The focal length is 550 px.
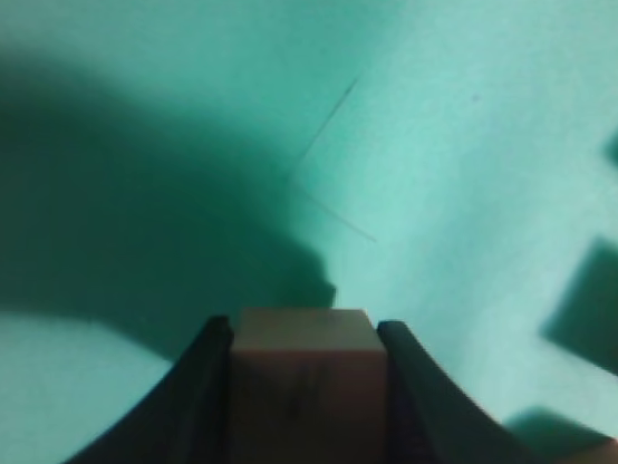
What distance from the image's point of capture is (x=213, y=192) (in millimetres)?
135

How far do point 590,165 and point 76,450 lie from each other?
15.5 centimetres

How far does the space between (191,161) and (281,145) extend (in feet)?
0.074

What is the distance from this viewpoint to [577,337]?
149 millimetres

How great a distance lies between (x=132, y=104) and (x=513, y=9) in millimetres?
92

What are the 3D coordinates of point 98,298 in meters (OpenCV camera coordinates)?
(-0.054, 0.017, 0.143)

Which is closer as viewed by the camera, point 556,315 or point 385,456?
point 385,456

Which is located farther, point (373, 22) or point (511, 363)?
point (511, 363)

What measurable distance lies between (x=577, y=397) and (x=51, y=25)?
0.542 feet

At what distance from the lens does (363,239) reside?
14.0 cm

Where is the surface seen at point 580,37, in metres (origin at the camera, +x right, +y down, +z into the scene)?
(0.064, -0.046, 0.127)

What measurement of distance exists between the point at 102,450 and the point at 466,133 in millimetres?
102

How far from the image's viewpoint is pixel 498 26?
0.126 meters

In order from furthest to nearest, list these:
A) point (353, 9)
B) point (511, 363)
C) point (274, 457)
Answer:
point (511, 363), point (353, 9), point (274, 457)

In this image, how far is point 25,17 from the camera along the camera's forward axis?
0.411 ft

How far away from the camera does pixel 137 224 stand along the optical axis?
0.450ft

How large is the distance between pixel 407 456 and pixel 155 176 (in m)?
0.084

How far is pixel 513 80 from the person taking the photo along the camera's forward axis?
0.129m

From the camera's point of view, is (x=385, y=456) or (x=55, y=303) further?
(x=55, y=303)

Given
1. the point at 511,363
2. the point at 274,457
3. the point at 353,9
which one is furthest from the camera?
the point at 511,363

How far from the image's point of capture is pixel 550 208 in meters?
0.138

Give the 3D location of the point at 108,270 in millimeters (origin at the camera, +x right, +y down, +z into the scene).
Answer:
(-51, 10, 140)

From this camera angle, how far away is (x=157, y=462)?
0.071 m
